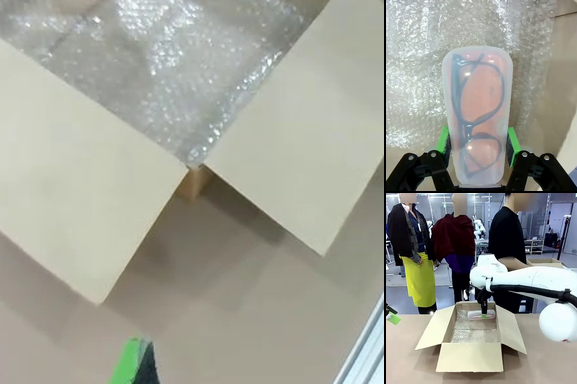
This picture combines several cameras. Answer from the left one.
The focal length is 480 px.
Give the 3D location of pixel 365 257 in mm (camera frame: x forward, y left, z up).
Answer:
(443, -169, -64)

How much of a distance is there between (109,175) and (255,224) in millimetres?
156

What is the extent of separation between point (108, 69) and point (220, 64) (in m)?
0.118

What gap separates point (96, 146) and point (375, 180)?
28.0cm

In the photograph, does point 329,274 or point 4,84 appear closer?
point 4,84

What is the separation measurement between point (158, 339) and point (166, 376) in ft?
0.112

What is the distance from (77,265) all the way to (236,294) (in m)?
0.150

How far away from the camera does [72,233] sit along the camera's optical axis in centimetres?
36.6

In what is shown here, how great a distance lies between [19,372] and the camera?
1.329 feet

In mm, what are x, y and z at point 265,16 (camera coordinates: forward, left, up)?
(518, -78, 200)

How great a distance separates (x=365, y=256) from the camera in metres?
0.443

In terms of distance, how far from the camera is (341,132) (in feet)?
1.248

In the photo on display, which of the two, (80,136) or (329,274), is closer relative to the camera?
(80,136)

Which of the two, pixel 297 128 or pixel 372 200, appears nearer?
pixel 297 128

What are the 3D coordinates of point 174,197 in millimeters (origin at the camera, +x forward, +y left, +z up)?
(455, 17, -6)

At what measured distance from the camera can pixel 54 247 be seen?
0.368 meters

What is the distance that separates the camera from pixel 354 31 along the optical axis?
40.2 centimetres

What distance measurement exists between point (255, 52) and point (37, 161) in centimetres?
26.1

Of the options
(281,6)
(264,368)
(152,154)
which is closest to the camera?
(152,154)

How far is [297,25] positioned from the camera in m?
0.515

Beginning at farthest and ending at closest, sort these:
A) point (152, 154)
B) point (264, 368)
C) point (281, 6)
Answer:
1. point (281, 6)
2. point (264, 368)
3. point (152, 154)

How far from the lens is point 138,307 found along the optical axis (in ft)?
1.397

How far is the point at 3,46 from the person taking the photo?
0.387 meters
